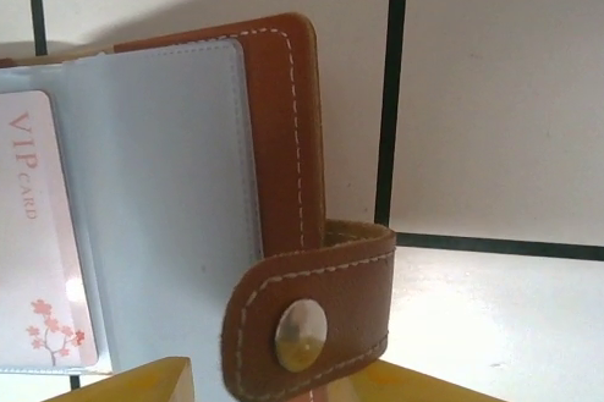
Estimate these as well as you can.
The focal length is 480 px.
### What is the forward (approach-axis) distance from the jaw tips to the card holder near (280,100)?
around 27 millimeters

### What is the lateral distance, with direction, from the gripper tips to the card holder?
4 millimeters to the right

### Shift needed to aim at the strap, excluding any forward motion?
6 millimeters to the right / 26 millimeters up

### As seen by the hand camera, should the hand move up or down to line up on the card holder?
up

